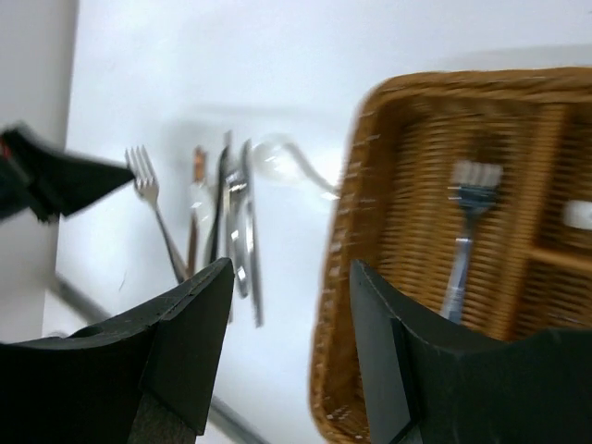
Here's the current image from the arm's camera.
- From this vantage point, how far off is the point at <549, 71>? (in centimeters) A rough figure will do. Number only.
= 20
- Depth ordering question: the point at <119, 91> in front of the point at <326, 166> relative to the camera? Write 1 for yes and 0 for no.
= 0
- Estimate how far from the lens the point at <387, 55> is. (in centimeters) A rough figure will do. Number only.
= 32
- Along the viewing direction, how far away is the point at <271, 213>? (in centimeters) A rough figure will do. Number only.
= 40
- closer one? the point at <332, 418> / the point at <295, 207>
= point at <332, 418>
